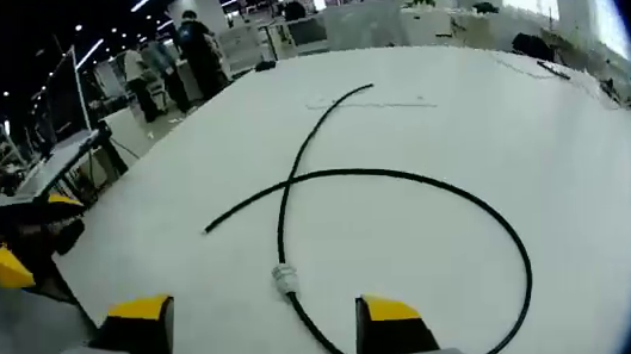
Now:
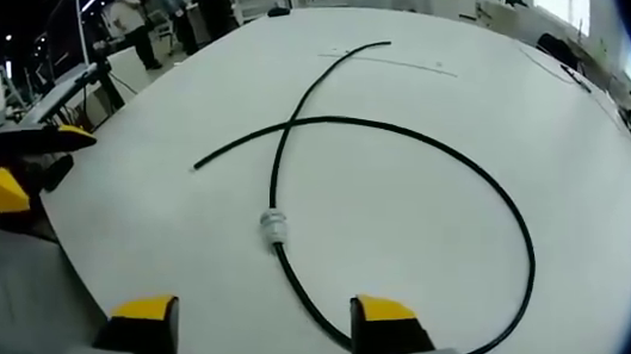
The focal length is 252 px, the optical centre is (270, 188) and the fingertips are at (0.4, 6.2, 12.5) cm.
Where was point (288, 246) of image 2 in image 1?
[300, 295]
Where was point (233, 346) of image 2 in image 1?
out of view
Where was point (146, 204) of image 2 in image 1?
[159, 265]
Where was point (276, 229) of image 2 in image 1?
[287, 281]
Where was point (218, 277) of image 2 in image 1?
[236, 326]
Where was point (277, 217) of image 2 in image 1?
[287, 270]
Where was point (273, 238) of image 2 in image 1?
[286, 289]
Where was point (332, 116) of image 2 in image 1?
[328, 169]
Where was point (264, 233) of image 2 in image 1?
[277, 285]
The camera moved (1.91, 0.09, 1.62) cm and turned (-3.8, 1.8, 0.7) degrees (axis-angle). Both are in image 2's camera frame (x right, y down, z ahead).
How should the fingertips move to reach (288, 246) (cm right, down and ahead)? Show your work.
Match in image 1: (300, 295)
Lens distortion: too large to triangulate
Depth: about 21.1 cm
Right of the camera: about 1.6 cm
Down from the camera: about 5.0 cm
From the fingertips = (right, down, depth) - fingertips = (1.6, 5.0, 21.1) - (0.4, 6.2, 12.5) = (1.2, -1.2, 8.6) cm
Would closing now pinch that exact spot? no
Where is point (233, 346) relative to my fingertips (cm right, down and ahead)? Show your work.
Match in image 1: out of view, so can't triangulate
Depth: about 16.3 cm
Right of the camera: about -2.8 cm
Down from the camera: about 12.0 cm
From the fingertips = (right, down, depth) - fingertips = (-2.8, 12.0, 16.3) - (0.4, 6.2, 12.5) = (-3.2, 5.8, 3.8) cm
Would closing now pinch that exact spot? no
